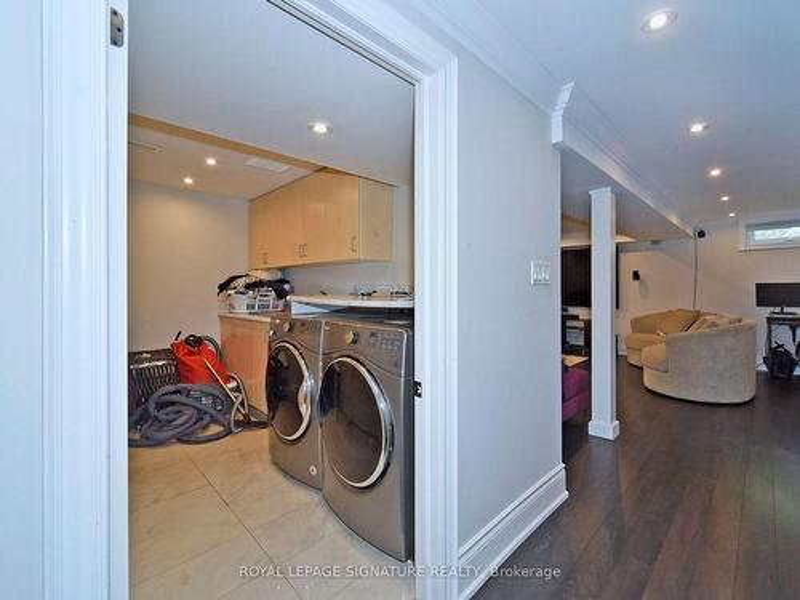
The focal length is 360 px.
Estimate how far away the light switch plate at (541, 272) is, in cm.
186.5
